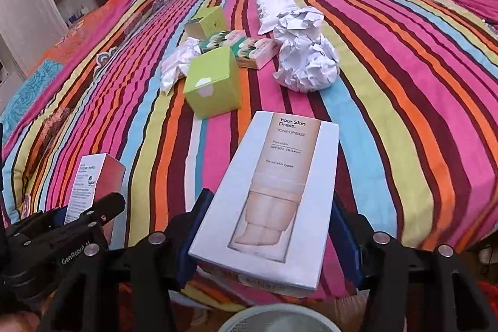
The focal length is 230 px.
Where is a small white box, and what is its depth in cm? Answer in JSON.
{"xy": [262, 234], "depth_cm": 8.4}
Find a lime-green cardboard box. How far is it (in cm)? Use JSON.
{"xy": [211, 89], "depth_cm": 24.3}
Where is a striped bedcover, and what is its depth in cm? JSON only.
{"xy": [453, 129], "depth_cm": 17.7}
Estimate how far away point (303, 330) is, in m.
0.373
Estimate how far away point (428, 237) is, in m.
0.167
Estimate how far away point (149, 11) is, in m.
0.858
